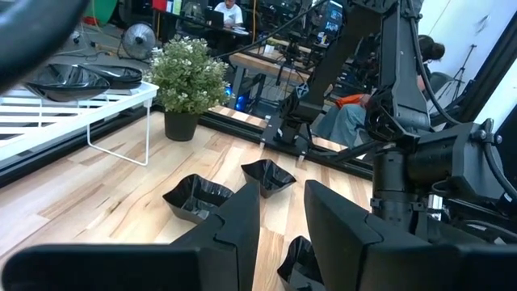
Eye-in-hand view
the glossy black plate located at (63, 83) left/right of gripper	Left.
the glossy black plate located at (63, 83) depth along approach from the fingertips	23.4 cm.
